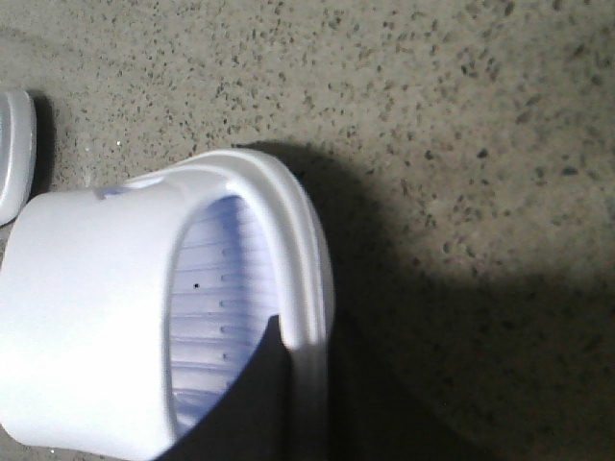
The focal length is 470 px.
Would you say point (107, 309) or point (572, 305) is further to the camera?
point (107, 309)

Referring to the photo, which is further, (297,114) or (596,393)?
(297,114)

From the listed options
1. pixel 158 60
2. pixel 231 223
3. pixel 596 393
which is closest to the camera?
pixel 596 393

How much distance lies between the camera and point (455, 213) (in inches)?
4.66

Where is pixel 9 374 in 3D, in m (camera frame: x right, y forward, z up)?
(-0.087, 0.136, -0.044)

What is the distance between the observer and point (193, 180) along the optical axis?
13.3 centimetres

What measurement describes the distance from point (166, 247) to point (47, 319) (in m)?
0.04

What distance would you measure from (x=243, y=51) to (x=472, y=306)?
0.12 metres

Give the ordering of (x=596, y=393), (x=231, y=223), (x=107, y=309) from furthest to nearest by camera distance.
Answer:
(x=231, y=223) → (x=107, y=309) → (x=596, y=393)

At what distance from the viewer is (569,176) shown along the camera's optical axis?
0.10m

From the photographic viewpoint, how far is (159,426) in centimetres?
11.6

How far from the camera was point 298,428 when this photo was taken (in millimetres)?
69

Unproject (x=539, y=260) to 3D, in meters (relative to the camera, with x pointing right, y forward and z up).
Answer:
(0.051, 0.106, -0.009)

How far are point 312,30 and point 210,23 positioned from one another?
5.5 centimetres

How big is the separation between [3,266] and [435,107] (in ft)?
0.45

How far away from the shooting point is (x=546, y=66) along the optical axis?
106mm

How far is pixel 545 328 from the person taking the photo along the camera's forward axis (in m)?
0.10

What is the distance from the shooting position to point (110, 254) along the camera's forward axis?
13.1 centimetres

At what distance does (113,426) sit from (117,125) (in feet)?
0.50

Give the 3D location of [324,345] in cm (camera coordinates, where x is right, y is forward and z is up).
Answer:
(0.3, 9.6, -2.5)

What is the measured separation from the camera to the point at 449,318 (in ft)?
0.39

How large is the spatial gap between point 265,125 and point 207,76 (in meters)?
0.04

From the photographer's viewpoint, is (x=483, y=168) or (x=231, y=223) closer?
(x=483, y=168)
